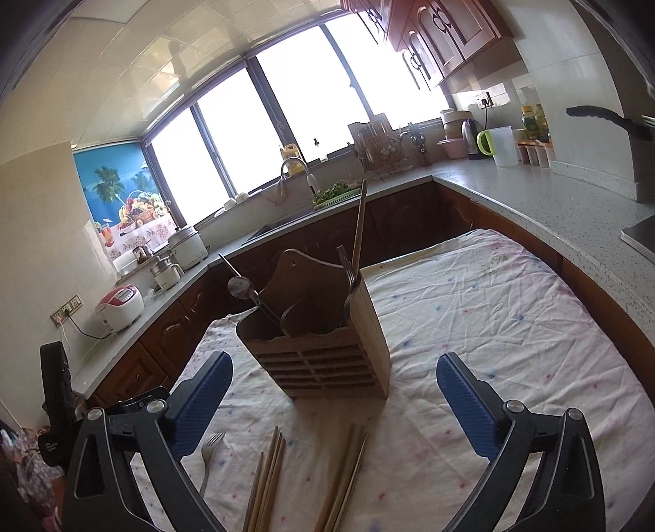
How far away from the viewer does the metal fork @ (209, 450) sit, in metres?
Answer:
0.266 m.
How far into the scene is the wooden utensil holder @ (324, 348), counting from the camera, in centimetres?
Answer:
25.2 cm.
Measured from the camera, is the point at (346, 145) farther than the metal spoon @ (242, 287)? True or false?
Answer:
True.
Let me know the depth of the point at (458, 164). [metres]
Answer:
1.092 m.
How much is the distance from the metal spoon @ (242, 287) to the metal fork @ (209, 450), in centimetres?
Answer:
24.4 cm.
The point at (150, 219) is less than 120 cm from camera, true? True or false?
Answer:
False.
